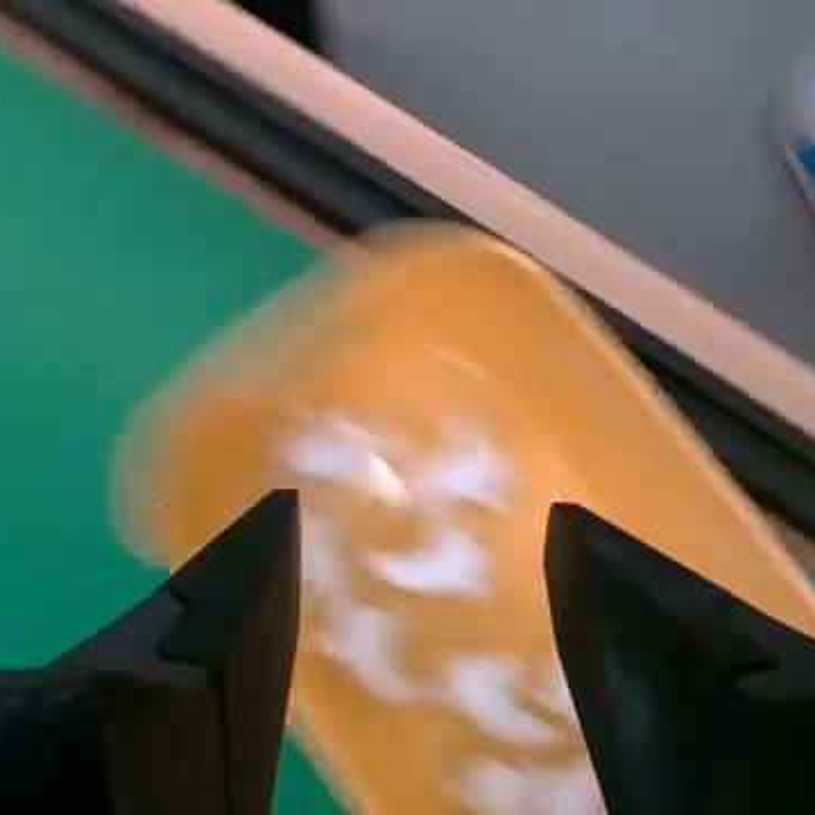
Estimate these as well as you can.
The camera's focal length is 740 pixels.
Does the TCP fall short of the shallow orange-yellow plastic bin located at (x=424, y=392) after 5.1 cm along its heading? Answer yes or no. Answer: yes
